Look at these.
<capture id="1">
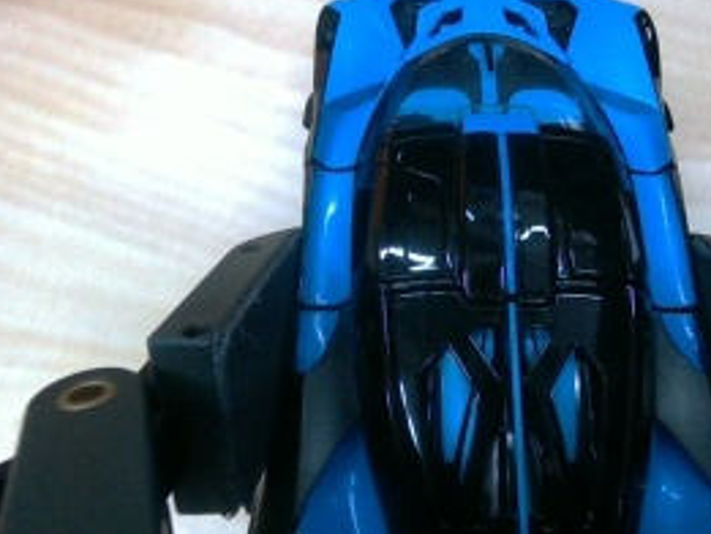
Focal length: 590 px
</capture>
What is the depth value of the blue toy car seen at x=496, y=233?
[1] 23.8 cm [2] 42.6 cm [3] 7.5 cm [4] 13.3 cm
3
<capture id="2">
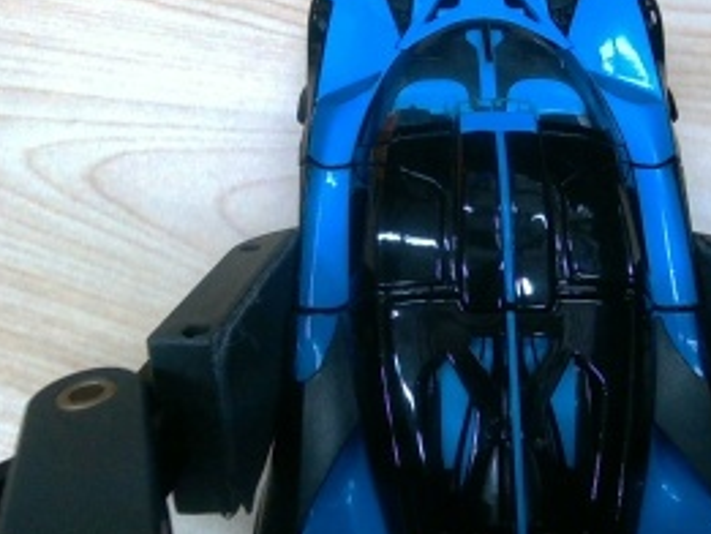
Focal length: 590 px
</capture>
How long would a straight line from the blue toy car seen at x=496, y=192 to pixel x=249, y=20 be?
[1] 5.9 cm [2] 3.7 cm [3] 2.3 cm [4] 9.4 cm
4
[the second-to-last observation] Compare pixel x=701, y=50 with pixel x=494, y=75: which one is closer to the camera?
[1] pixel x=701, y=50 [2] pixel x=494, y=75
2
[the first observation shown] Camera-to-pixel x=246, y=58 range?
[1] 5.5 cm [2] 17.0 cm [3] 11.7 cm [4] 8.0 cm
2
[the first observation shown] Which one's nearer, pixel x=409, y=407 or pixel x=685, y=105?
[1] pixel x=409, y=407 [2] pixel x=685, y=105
1
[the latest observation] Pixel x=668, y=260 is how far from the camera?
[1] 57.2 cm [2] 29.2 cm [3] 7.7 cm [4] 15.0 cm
3
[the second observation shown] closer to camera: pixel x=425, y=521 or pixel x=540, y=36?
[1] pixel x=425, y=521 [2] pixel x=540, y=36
1
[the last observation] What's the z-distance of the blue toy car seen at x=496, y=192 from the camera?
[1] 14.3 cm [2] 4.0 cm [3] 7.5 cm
3
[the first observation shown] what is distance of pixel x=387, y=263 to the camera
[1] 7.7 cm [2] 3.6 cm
1
